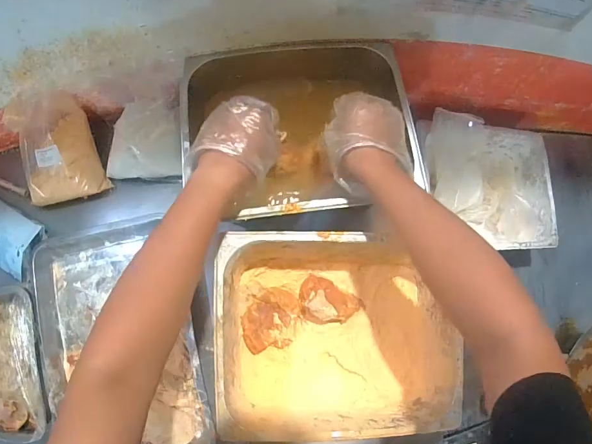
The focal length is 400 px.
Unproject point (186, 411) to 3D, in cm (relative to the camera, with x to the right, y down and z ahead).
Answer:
(-18.0, 29.8, 57.0)

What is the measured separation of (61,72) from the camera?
499 mm

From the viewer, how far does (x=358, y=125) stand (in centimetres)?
46.7

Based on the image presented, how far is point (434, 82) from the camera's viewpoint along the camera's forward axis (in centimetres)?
70.3

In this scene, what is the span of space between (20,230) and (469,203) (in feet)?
2.93

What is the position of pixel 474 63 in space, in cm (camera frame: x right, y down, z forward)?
(32.7, -30.7, 65.2)

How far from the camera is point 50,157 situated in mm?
561

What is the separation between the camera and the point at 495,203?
835 millimetres

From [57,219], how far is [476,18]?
0.78 metres

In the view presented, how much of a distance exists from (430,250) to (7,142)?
0.78 m

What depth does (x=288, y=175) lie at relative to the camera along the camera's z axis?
1.895 feet

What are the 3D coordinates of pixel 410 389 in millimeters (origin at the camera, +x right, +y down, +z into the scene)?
(175, 255, 555)

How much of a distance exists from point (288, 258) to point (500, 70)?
55.5cm

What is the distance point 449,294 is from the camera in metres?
0.35

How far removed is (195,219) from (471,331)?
290 mm

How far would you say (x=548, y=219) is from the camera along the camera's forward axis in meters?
0.75

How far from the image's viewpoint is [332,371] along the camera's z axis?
574mm
